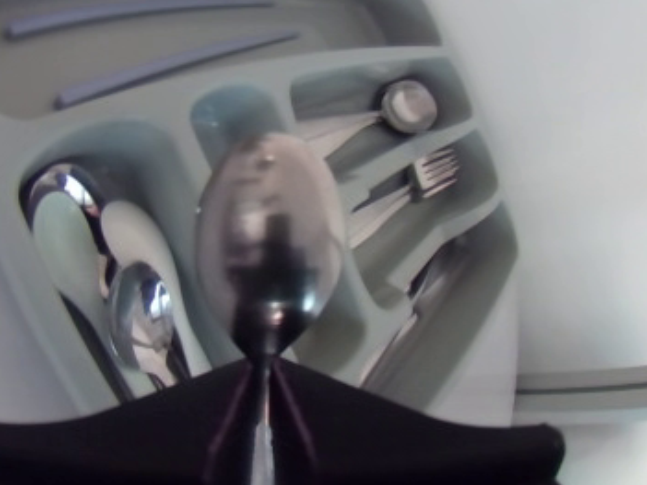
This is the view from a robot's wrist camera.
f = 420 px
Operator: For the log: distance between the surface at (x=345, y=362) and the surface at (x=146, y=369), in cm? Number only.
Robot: 8.5
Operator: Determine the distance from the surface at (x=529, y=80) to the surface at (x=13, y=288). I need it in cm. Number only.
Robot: 61.7
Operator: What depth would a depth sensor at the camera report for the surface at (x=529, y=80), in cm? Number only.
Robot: 51.3
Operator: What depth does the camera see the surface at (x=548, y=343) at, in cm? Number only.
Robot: 70.7
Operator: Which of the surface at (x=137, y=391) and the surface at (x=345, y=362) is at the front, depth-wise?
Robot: surface at (x=137, y=391)
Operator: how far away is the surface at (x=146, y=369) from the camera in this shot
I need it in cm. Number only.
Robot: 13.3
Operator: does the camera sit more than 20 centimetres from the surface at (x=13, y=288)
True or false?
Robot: False
